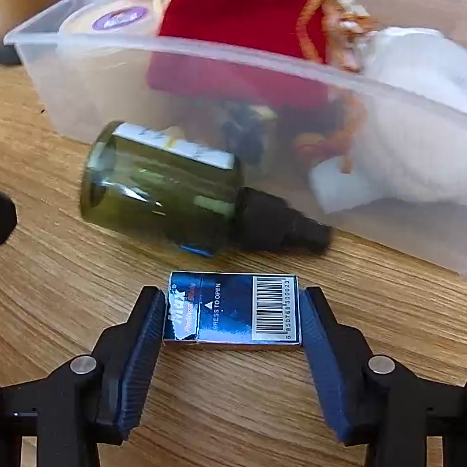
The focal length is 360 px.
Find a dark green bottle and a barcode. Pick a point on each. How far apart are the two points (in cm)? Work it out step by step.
Dark green bottle: at (172, 187), depth ≈ 11.4 cm
Barcode: at (271, 309), depth ≈ 11.9 cm
Gap in the image plane ≈ 5.3 cm
Depth gap = 11.9 - 11.4 = 0.5 cm
Distance = sqrt(gap in the image plane^2 + depth gap^2) = sqrt(5.3^2 + 0.5^2) = 5.3 cm
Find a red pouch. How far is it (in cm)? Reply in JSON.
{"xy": [241, 17], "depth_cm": 13.4}
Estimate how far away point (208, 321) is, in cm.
11.8
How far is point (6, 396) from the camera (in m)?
0.065
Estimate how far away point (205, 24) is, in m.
0.132
